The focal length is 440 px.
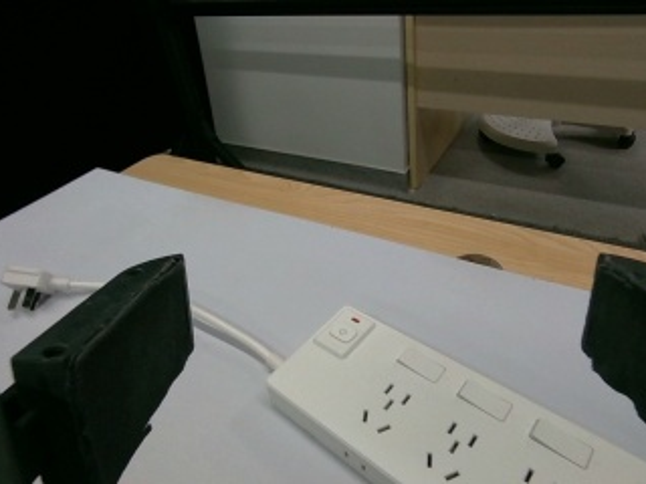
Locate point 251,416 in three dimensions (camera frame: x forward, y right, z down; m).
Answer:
(0.296, -0.048, 0.117)

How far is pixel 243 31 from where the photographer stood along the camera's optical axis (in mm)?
1628

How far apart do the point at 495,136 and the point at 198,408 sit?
176.9 cm

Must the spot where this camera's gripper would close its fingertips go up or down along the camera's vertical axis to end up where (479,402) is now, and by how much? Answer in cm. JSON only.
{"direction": "down", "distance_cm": 8.6}

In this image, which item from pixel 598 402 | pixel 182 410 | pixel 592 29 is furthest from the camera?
pixel 592 29

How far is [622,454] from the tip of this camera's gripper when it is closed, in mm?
202

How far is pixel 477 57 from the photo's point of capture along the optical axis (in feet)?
4.260

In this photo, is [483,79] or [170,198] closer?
[170,198]

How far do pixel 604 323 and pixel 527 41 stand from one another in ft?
4.482

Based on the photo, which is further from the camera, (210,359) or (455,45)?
(455,45)

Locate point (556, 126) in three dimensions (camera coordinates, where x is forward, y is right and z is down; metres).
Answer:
(1.959, 1.078, -0.537)

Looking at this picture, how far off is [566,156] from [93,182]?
1.764m

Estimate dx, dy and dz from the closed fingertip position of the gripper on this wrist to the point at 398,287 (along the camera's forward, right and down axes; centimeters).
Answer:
(26.1, 5.0, 3.0)

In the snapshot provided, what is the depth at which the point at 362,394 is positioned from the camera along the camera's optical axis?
26.8 cm

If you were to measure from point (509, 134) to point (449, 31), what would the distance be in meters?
0.603

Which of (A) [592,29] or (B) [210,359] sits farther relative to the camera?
(A) [592,29]

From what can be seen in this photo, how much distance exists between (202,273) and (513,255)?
11.84 inches

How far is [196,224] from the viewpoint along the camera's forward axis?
49.5 cm

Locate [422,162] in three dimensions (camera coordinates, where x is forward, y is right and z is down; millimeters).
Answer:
(1668, 386, -307)

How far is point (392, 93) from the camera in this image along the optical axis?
146.6 cm

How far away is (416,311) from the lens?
348 millimetres

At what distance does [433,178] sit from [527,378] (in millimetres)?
1538

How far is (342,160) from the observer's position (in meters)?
1.739

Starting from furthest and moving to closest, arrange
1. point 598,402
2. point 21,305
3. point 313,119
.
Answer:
point 313,119 → point 21,305 → point 598,402

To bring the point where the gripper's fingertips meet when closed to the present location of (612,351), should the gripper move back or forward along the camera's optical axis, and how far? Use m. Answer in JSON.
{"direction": "back", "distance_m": 0.027}

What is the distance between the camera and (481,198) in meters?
1.597

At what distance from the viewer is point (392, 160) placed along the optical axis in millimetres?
1620
